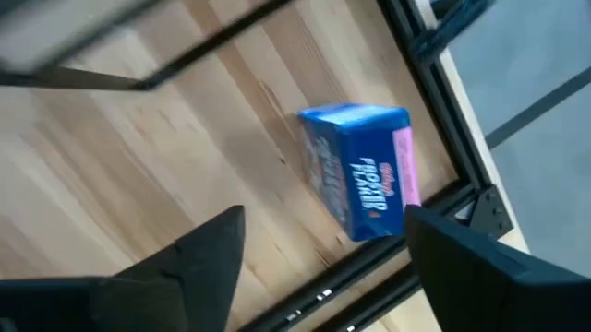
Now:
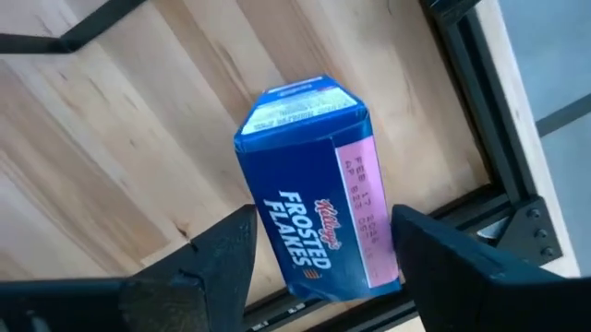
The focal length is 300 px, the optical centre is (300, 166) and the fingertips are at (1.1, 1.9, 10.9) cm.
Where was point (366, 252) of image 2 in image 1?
[405, 198]
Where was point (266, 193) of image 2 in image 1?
[352, 159]
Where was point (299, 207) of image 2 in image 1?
[371, 167]
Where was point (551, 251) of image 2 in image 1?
[505, 224]
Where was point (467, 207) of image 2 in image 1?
[446, 196]
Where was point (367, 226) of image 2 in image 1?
[407, 181]
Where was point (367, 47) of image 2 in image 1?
[369, 83]
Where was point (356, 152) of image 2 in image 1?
[403, 135]
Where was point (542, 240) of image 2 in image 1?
[498, 216]
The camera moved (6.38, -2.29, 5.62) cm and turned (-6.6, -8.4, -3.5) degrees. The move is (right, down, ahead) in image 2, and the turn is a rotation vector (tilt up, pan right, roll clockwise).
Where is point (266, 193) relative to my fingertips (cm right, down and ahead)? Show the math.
Match in image 1: (352, 159)
Lens distortion: small
Without the rotation = (352, 159) rotated by (6.6, 8.4, 3.5) degrees = (401, 128)
Shift in x = 401 - 266 = 135 px
Pixels from centre = 401 - 300 = 101 px
Depth = (focal length · move right - pixels from centre · move ahead) / shift = (300 · 6.38 - 101 · 5.62) / 135 = (1914 - 567.62) / 135 = 1346.38 / 135 = 10.0 cm
Right of the camera = (x - centre x) · depth / focal length = (266 - 300) · 10.0 / 300 = -1.1 cm
Down from the camera = (y - centre y) · depth / focal length = (193 - 166) · 10.0 / 300 = 0.9 cm
From the fingertips = (right, down, depth) - fingertips = (-1.1, 0.9, 10.0) - (1.1, 1.9, 10.9) = (-2.2, -1.0, -0.9) cm
Between the fingers? maybe
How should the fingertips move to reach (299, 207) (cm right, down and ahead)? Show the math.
Match in image 1: (371, 167)
Lens distortion: small
Without the rotation = (371, 167) rotated by (6.6, 8.4, 3.5) degrees = (421, 137)
Shift in x = 421 - 299 = 122 px
Pixels from centre = 421 - 300 = 121 px
Depth = (focal length · move right - pixels from centre · move ahead) / shift = (300 · 6.38 - 121 · 5.62) / 122 = (1914 - 680.02) / 122 = 1233.98 / 122 = 10.1 cm
Right of the camera = (x - centre x) · depth / focal length = (299 - 300) · 10.1 / 300 = 0.0 cm
Down from the camera = (y - centre y) · depth / focal length = (207 - 166) · 10.1 / 300 = 1.4 cm
From the fingertips = (right, down, depth) - fingertips = (0.0, 1.4, 10.1) - (1.1, 1.9, 10.9) = (-1.1, -0.5, -0.8) cm
Between the fingers? yes
